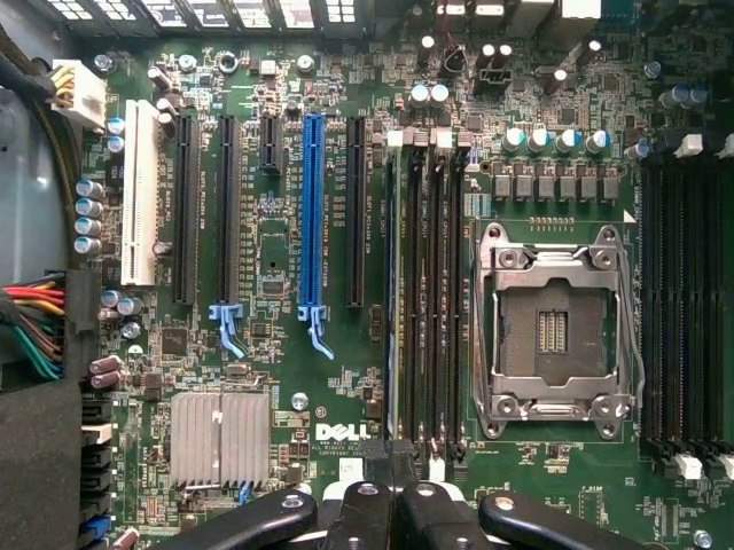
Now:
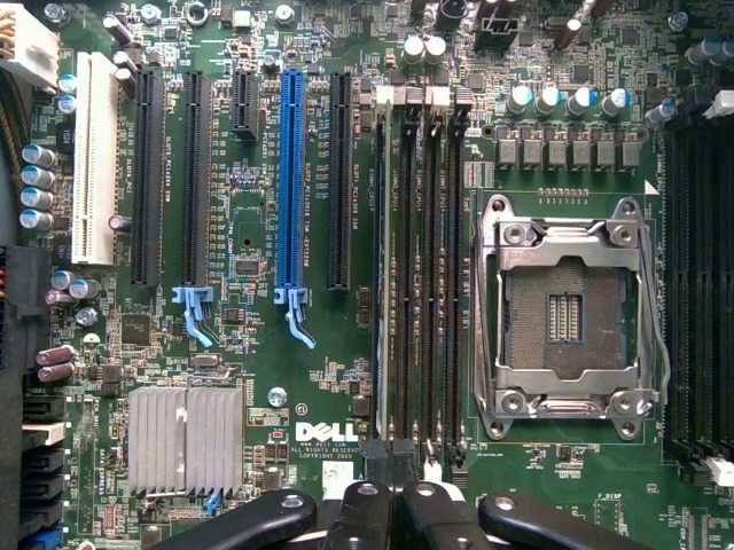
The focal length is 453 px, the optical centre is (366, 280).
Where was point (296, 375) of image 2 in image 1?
[316, 382]
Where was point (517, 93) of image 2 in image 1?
[511, 134]
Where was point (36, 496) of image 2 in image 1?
[89, 488]
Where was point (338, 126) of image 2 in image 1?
[354, 164]
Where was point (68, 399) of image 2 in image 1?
[115, 403]
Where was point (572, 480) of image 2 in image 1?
[559, 475]
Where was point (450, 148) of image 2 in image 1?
[451, 182]
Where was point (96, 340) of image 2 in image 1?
[140, 351]
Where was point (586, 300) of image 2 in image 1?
[571, 316]
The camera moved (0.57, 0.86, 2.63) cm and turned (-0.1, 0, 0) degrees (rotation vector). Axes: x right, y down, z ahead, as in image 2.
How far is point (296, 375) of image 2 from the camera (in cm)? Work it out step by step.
Match in image 1: (316, 382)
Lens distortion: small
Without the rotation = (316, 382) rotated by (0.1, 0, 0) degrees = (316, 381)
Parallax in x = 316 - 296 = 20 px
Pixels from centre = 316 - 366 = -50 px
Depth = (focal length * move right - pixels from centre * move ahead) / parallax = (453 * 0.57 - (-50) * 2.63) / 20 = (258.21 - (-131.5)) / 20 = 389.71 / 20 = 19.5 cm
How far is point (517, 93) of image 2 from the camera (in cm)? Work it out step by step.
Match in image 1: (511, 134)
Lens distortion: small
Without the rotation = (511, 134) rotated by (0.1, 0, 0) degrees = (511, 133)
Parallax in y = 133 - 93 = 40 px
Pixels from centre = 133 - 280 = -147 px
Depth = (focal length * move down - pixels from centre * move ahead) / parallax = (453 * 0.86 - (-147) * 2.63) / 40 = (389.58 - (-386.61)) / 40 = 776.19 / 40 = 19.4 cm
